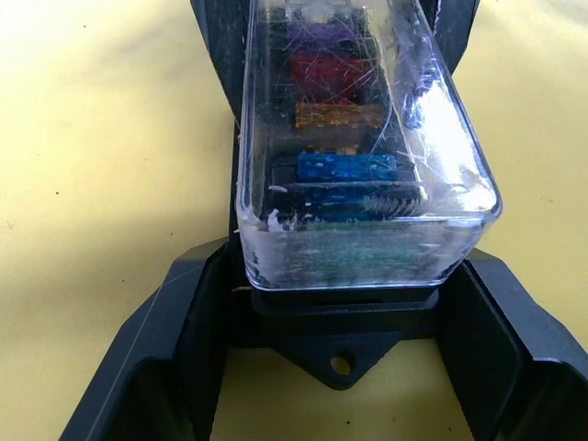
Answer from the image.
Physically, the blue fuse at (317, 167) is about 1.7 centimetres in length.
